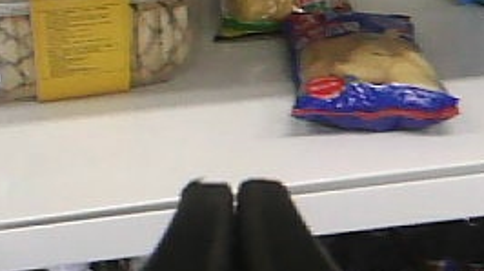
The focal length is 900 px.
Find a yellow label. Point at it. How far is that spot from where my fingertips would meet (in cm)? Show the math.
Where the fingertips would meet: at (230, 247), depth ≈ 12.0 cm
Yellow label: at (80, 13), depth ≈ 66.2 cm
Ahead = object depth - fingertip depth = 66.2 - 12.0 = 54.2 cm
Right of the fingertips ≈ -11.0 cm
Down from the fingertips ≈ -3.7 cm
Distance = √(ahead² + right² + down²) = √(54.2² + (-11.0)² + (-3.7)²) = 55.4 cm
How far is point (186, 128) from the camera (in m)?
0.65
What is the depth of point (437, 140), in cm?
62.6
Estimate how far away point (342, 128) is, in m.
0.64
